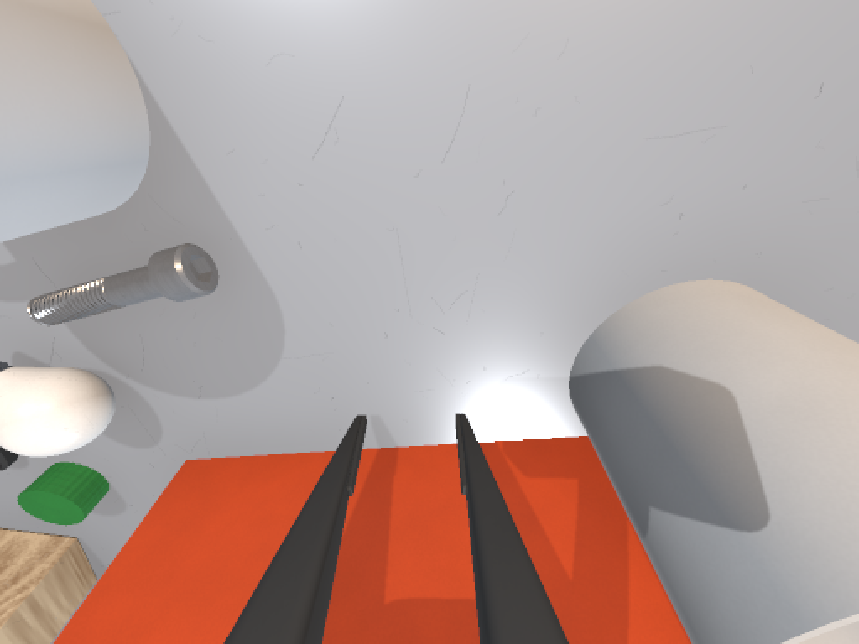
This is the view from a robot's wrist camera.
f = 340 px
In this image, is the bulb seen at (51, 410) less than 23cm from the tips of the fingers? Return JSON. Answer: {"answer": true}
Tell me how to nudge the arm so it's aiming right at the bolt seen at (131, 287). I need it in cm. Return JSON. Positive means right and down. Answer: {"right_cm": -9.4, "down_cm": -6.7}
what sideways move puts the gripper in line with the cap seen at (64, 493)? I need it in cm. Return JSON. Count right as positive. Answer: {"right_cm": -17.9}
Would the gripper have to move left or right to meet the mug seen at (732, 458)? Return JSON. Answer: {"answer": "right"}
